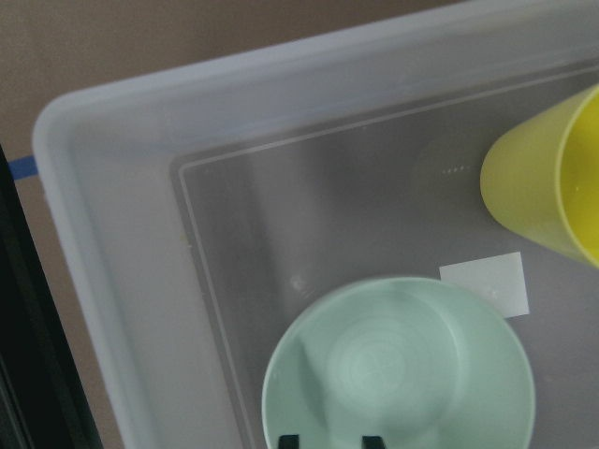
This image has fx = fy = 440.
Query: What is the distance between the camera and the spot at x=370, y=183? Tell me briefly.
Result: 22.9 centimeters from the camera.
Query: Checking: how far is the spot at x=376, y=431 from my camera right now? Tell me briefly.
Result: Looks like 23.4 centimeters.
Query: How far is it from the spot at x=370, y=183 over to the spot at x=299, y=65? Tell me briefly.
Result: About 10.8 centimeters, straight-line.
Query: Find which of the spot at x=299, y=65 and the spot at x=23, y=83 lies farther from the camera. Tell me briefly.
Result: the spot at x=23, y=83
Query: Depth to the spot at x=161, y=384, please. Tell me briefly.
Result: About 23.4 centimeters.
